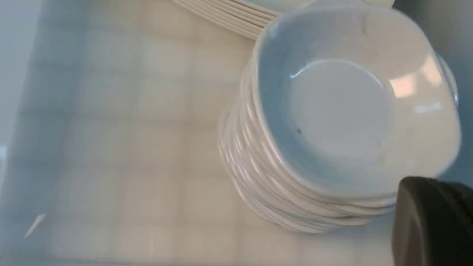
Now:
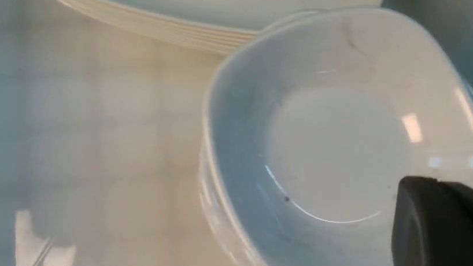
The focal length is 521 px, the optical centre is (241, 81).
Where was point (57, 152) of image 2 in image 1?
[100, 90]
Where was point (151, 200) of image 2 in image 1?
[170, 144]
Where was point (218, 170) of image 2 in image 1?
[259, 93]
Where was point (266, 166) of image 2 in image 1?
[289, 106]
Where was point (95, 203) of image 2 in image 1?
[123, 137]
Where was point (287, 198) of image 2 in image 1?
[300, 130]
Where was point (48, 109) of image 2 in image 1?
[98, 55]
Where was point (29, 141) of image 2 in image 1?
[79, 77]
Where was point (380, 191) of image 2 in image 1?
[368, 142]
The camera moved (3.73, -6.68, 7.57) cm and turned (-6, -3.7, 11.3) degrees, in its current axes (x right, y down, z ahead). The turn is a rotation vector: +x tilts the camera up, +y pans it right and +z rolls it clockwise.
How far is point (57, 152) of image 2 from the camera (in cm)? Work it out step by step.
Match in image 1: (100, 90)
Lens distortion: small
Without the rotation = (100, 90) rotated by (6, 3.7, -11.3) degrees = (134, 60)
Shift in y = 60 - 152 = -92 px
Pixels from centre = 60 - 81 = -21 px
Depth = (focal length × move down - pixels from centre × move ahead) / shift = (521 × (-6.68) - (-21) × 7.57) / (-92) = (-3480.28 - (-158.97)) / (-92) = -3321.31 / (-92) = 36.1 cm
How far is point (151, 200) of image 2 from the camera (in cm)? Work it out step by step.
Match in image 1: (170, 144)
Lens distortion: small
Without the rotation = (170, 144) rotated by (6, 3.7, -11.3) degrees = (212, 98)
Shift in y = 98 - 200 = -102 px
Pixels from centre = 98 - 81 = 17 px
Depth = (focal length × move down - pixels from centre × move ahead) / shift = (521 × (-6.68) - 17 × 7.57) / (-102) = (-3480.28 - 128.69) / (-102) = -3608.97 / (-102) = 35.4 cm
